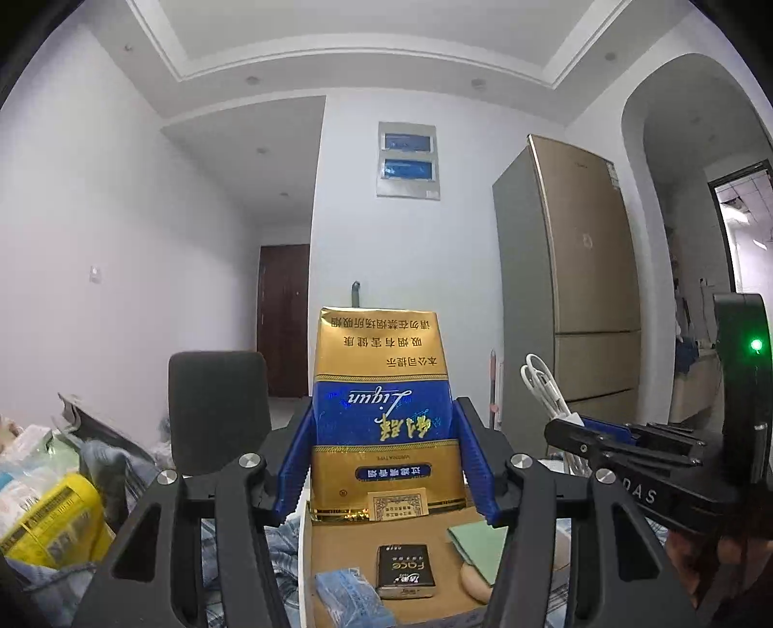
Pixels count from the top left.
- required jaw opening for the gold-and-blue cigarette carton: 51 mm
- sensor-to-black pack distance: 193 mm
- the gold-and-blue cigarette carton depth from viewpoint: 103 mm
